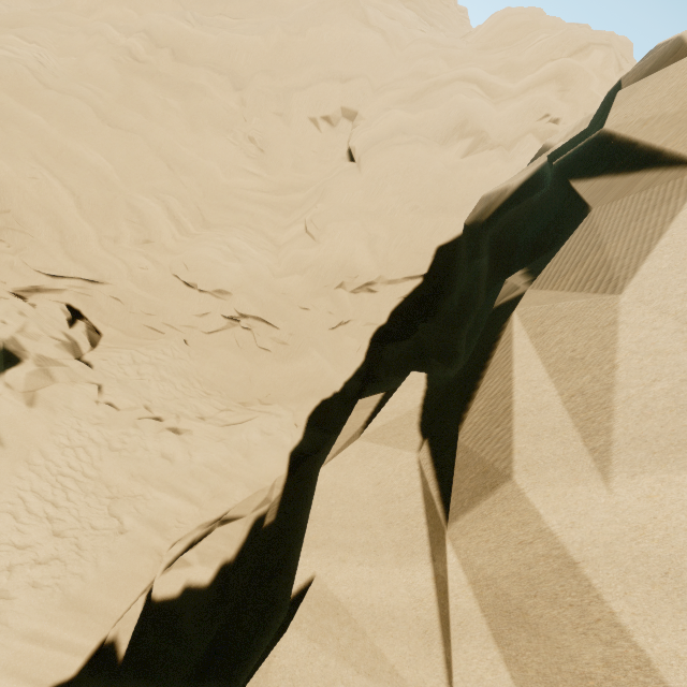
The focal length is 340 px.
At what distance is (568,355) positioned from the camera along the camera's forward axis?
6.07ft

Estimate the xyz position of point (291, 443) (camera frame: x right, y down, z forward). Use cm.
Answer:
(-176, 339, 1159)

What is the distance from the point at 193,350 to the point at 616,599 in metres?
13.9

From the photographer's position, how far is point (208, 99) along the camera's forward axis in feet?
44.0

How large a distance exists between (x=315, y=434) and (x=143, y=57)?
52.2ft

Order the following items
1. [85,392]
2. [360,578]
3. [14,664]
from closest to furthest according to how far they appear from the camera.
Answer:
[360,578] → [14,664] → [85,392]

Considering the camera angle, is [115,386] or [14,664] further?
[115,386]

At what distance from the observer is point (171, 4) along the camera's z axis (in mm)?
14539

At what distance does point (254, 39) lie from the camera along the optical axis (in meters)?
13.3

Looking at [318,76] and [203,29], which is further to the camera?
[203,29]

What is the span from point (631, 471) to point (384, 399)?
2.47 metres

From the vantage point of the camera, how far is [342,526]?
2549mm

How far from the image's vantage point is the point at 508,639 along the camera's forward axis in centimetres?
155

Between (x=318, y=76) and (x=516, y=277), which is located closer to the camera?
(x=516, y=277)

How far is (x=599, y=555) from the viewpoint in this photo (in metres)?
1.26

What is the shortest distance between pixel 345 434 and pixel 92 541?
339 inches

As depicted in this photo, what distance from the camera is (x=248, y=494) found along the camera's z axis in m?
10.5

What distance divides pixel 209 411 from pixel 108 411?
2.94 metres

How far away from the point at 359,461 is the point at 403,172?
10274mm

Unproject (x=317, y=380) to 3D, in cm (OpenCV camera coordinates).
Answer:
(-96, 136, 1257)

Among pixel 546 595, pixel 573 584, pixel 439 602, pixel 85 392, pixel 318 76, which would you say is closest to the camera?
pixel 573 584

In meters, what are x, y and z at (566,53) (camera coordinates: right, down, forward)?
(7.07, -9.21, 10.90)

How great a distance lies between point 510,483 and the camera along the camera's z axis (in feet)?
5.23
